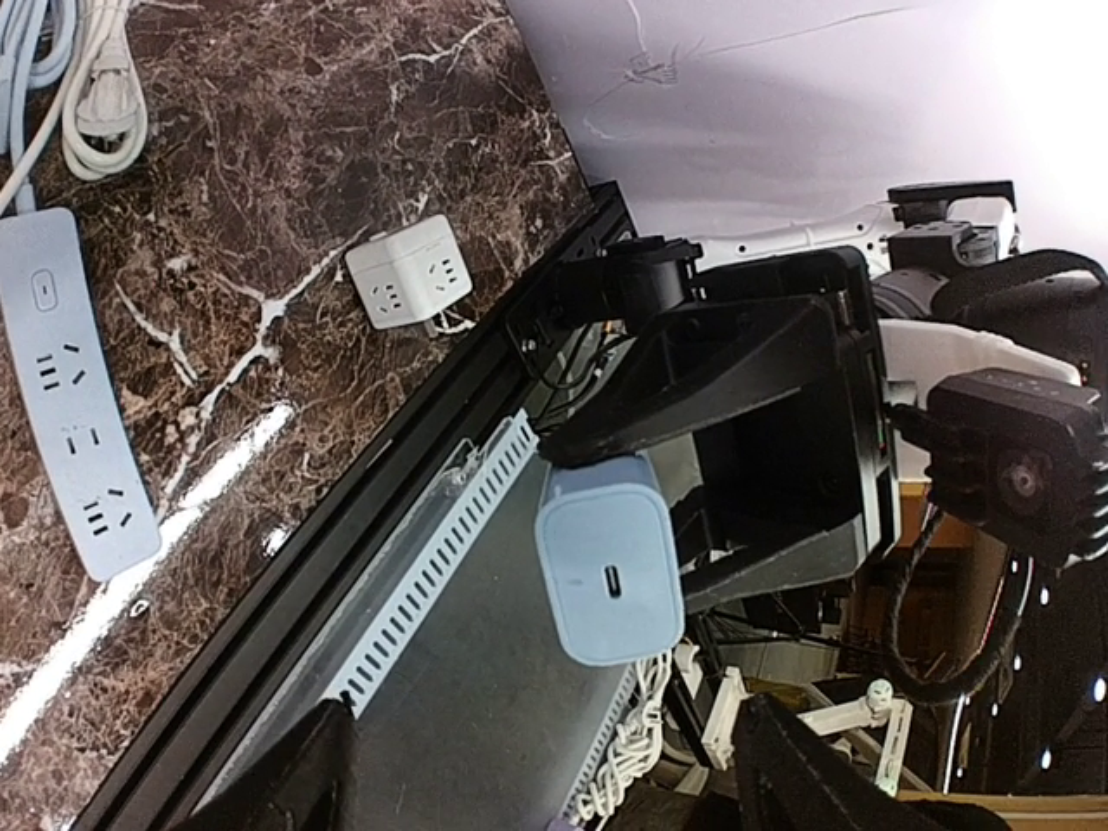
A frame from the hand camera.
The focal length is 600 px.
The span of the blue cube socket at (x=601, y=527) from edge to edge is 1.1 inches.
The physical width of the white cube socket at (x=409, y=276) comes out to 2.9 inches.
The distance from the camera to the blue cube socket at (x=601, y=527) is 4.6 inches.
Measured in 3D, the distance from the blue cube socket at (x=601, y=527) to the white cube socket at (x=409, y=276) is 10.8 inches.
